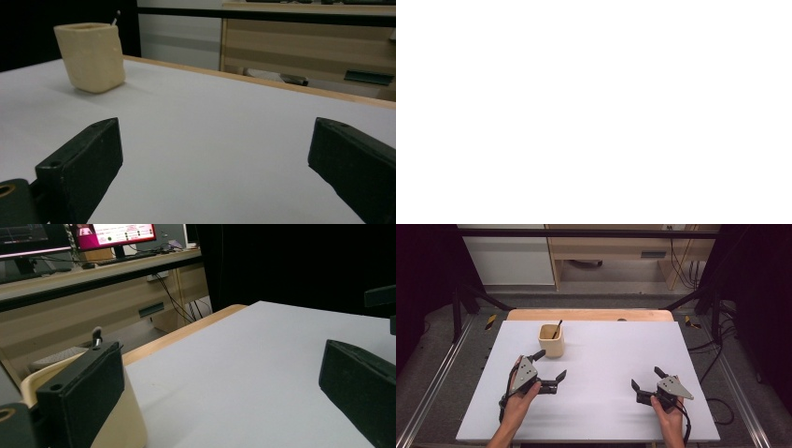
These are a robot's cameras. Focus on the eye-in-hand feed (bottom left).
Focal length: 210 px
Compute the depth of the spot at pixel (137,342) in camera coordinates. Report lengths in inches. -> Maybe 80.0 in.
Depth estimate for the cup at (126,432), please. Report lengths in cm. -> Its depth is about 21.5 cm.
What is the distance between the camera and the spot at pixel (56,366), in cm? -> The camera is 22.4 cm from the spot at pixel (56,366).
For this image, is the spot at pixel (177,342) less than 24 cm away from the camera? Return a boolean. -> False
